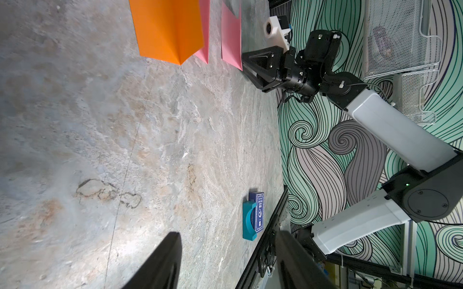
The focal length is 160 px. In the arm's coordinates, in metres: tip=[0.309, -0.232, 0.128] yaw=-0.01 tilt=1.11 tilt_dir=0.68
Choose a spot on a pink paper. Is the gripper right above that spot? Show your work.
Pink paper: pixel (230, 22)
Where the gripper would land: (123, 211)
Gap right in the image ≈ 0.184 m
Gap up in the image ≈ 0.338 m
Image right, in the arm's axes = (cos(yaw), sin(yaw)) = (cos(-0.01), sin(-0.01)) = (1.000, -0.010)
Image up, in the arm's axes = (-sin(yaw), cos(yaw)) = (0.010, 1.000)
Move = gap right × image right + gap up × image up = 0.184 × (1.000, -0.010) + 0.338 × (0.010, 1.000) = (0.187, 0.336) m
Target = tip + move = (0.309, -0.232) + (0.187, 0.336) = (0.496, 0.104) m
Length of the move = √(0.187² + 0.336²) = 0.385 m
Lined up (within 0.02 m)? 0.385 ≥ 0.02, so no
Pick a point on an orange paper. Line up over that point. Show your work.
Orange paper: pixel (166, 20)
Where the gripper would land: (123, 211)
Gap right in the image ≈ 0.030 m
Gap up in the image ≈ 0.218 m
Image right, in the arm's axes = (cos(yaw), sin(yaw)) = (cos(-0.01), sin(-0.01)) = (1.000, -0.010)
Image up, in the arm's axes = (-sin(yaw), cos(yaw)) = (0.010, 1.000)
Move = gap right × image right + gap up × image up = 0.030 × (1.000, -0.010) + 0.218 × (0.010, 1.000) = (0.032, 0.218) m
Target = tip + move = (0.309, -0.232) + (0.032, 0.218) = (0.341, -0.014) m
Length of the move = √(0.032² + 0.218²) = 0.220 m
Lined up before the move (within 0.02 m)? 0.220 ≥ 0.02, so no
